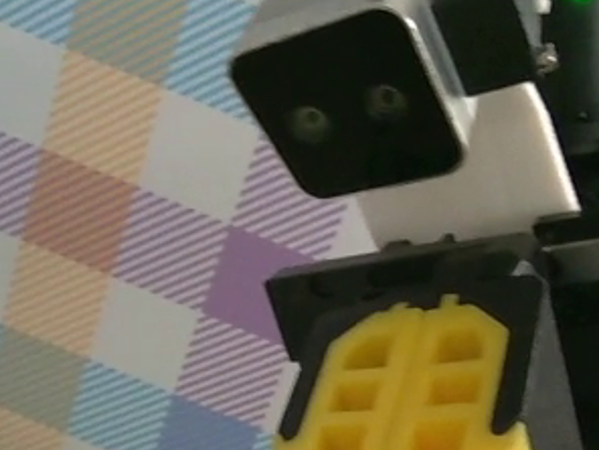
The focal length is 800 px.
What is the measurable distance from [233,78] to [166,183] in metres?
0.535

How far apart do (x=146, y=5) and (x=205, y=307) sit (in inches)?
10.10

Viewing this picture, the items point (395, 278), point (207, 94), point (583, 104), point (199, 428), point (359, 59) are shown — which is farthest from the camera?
point (199, 428)

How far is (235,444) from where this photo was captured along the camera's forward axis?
2.442ft

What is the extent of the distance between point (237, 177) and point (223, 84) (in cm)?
7.6

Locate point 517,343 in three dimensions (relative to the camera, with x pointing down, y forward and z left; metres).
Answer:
(0.022, 0.143, -0.040)

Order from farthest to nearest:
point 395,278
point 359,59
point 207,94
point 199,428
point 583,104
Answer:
point 199,428 → point 207,94 → point 583,104 → point 395,278 → point 359,59

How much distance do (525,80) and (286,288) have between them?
0.076 m

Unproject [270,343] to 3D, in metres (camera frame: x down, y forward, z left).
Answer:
(0.107, 0.714, 0.026)

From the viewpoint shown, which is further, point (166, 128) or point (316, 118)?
point (166, 128)

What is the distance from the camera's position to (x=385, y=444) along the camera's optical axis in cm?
13.9

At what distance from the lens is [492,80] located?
0.542 feet

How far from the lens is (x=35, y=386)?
0.767 metres

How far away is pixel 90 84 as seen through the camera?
2.252 ft

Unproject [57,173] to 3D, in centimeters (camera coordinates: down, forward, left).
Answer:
(-4.3, 71.0, 20.9)

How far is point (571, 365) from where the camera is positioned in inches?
6.99

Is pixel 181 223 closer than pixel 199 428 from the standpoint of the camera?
Yes

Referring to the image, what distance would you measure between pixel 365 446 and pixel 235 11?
0.554m

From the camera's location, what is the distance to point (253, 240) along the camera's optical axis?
69.4 centimetres

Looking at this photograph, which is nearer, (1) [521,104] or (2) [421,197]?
(1) [521,104]

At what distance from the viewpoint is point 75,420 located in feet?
2.523

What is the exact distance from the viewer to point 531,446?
12.7 cm

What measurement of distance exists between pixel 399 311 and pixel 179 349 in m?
0.588
